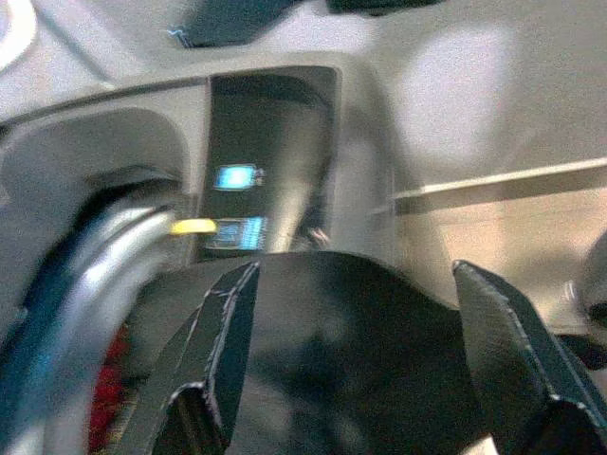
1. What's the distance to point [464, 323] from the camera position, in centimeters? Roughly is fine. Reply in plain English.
Point [464, 323] lies at roughly 10 centimeters from the camera.
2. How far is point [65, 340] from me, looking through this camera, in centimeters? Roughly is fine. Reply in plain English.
The distance from the camera to point [65, 340] is 37 centimeters.
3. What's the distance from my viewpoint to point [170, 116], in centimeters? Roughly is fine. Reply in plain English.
The depth of point [170, 116] is 29 centimeters.
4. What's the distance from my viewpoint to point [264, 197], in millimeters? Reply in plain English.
The camera sees point [264, 197] at a depth of 259 millimeters.
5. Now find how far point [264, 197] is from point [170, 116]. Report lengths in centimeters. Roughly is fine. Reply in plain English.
Taking depth into account, point [170, 116] and point [264, 197] are 10 centimeters apart.
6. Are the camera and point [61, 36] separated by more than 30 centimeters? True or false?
True
